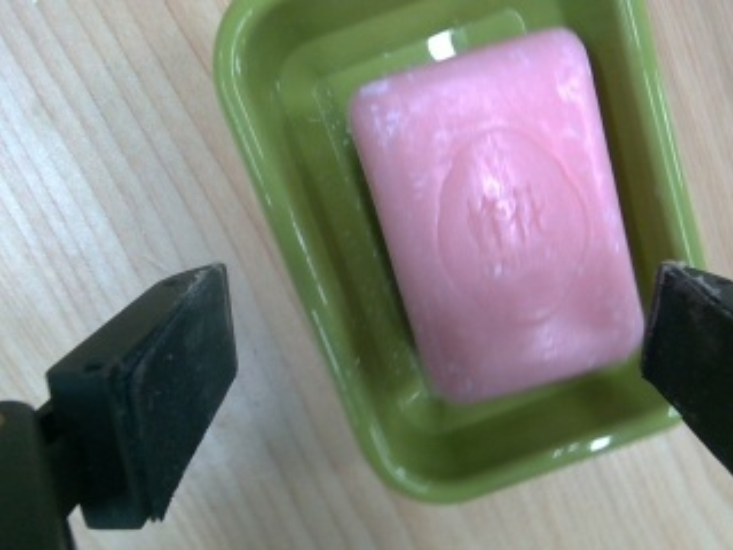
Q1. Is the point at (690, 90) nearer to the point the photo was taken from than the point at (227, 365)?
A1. Nope

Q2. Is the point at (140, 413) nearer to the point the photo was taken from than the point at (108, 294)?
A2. Yep

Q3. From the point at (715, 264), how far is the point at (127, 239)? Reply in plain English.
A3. I get 17.6 cm.

